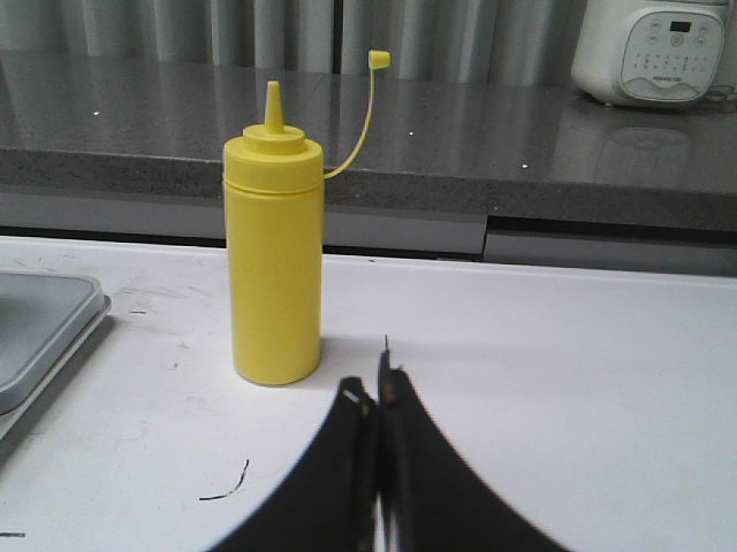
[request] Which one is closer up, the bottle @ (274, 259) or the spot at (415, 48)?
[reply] the bottle @ (274, 259)
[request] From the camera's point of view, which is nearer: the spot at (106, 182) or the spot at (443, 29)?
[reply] the spot at (106, 182)
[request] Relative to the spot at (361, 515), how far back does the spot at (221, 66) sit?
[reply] 101.6 centimeters
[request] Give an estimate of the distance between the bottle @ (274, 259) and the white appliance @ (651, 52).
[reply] 77.6 centimeters
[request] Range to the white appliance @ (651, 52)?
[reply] 86.4 centimeters
